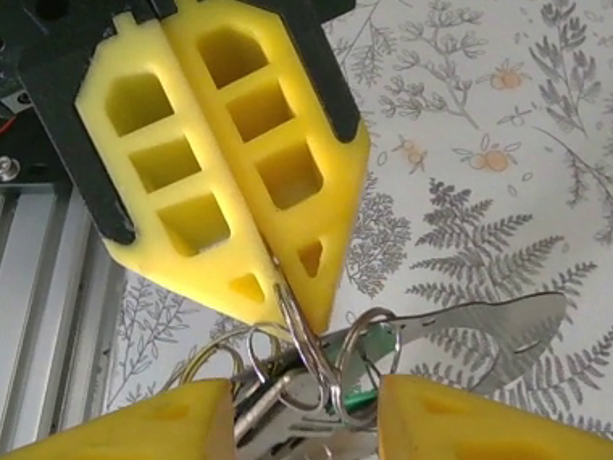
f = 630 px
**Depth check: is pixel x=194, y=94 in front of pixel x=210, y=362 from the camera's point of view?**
yes

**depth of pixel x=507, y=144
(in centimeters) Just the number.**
34.4

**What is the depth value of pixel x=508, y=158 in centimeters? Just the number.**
33.9

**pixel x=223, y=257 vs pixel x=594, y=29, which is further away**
pixel x=594, y=29

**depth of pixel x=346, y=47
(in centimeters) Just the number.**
38.1

